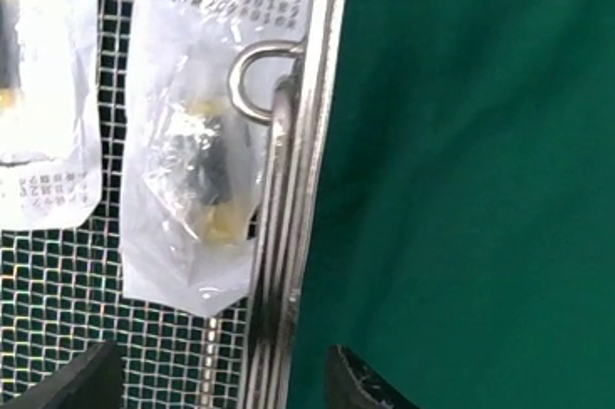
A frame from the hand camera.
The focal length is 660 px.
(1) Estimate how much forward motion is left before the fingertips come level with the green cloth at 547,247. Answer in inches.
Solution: 2.3
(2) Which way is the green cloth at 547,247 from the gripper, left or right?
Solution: right
